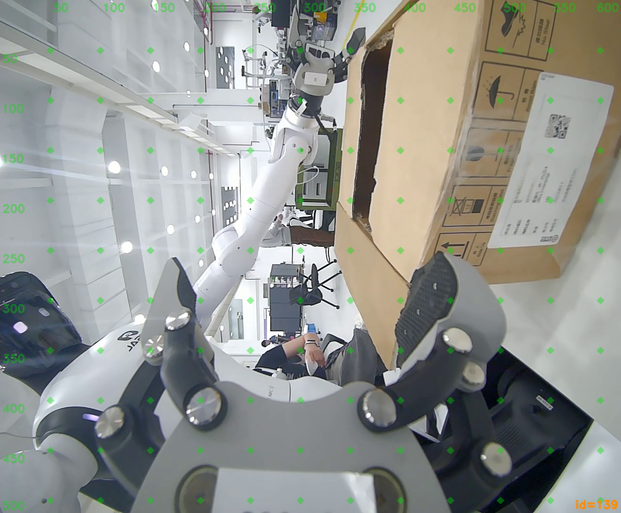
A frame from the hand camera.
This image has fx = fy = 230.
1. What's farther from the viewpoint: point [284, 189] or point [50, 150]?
point [50, 150]
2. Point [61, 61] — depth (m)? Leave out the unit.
2.89
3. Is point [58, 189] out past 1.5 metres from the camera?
yes
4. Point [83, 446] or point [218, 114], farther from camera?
point [218, 114]
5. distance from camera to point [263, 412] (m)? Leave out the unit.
0.06
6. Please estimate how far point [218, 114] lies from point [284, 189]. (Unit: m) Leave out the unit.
6.40
